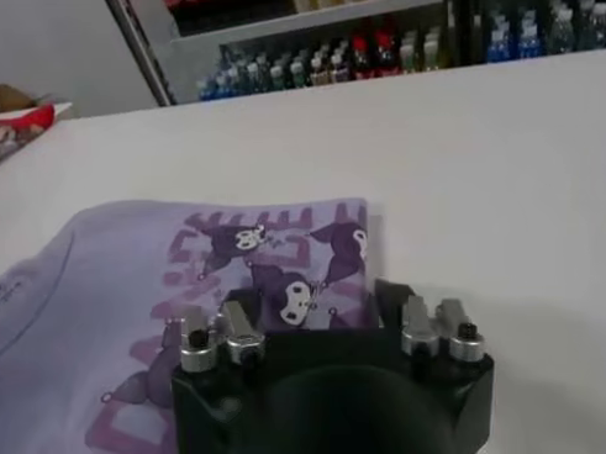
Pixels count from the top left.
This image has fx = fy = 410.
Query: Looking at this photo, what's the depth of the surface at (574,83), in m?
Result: 0.357 m.
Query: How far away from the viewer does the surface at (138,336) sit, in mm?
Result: 265 mm.
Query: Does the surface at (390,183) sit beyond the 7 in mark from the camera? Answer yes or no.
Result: Yes.
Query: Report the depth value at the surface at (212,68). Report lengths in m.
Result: 1.591 m.
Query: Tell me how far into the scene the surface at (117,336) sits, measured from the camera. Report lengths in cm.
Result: 27.1 cm.
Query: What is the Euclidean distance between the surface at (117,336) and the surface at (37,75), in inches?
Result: 106.4 in.
